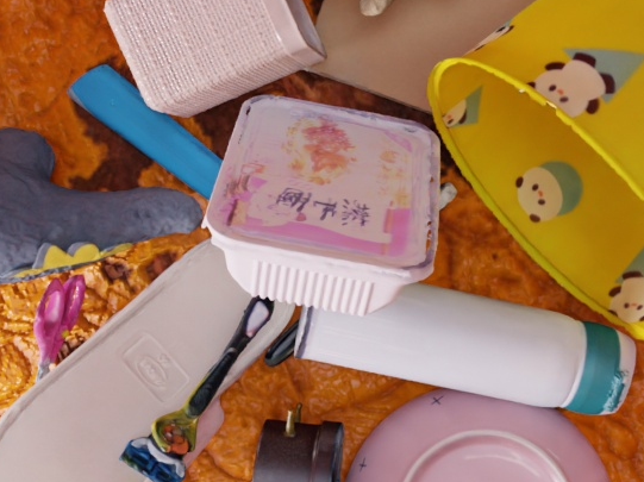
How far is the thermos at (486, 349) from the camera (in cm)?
72.8
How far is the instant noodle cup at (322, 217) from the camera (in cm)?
69.5
